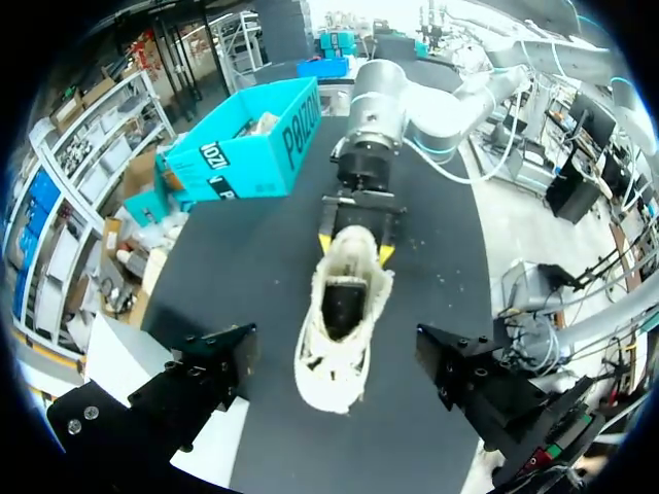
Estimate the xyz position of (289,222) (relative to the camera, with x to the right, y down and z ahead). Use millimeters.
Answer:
(-90, -59, 415)

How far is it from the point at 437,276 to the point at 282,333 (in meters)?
0.264

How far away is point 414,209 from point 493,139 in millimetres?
2136

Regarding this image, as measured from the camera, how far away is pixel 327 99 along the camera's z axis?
1.435m

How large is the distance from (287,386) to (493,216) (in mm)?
1649

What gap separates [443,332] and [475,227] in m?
0.378

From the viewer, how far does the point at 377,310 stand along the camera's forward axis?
0.222 meters

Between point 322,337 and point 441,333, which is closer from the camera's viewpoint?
point 441,333

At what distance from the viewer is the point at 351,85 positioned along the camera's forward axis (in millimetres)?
1014

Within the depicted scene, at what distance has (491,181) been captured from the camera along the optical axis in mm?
1439

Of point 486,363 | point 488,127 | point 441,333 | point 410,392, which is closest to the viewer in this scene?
point 486,363

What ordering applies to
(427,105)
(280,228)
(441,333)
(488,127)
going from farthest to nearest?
(488,127) → (280,228) → (427,105) → (441,333)

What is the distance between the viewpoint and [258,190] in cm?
43.9

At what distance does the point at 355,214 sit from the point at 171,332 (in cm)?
41.8

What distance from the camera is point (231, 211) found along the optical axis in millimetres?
450

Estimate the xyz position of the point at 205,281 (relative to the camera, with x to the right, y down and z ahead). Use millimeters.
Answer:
(-254, 55, 367)

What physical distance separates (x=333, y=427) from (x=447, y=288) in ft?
0.912

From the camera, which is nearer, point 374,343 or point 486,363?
point 486,363

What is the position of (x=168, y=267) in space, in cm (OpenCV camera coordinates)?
(-38.7, 3.2, 39.3)

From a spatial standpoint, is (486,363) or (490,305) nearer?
(486,363)

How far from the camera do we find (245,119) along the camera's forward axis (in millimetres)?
612

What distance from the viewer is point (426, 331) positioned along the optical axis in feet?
0.304

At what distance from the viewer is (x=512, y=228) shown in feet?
3.970
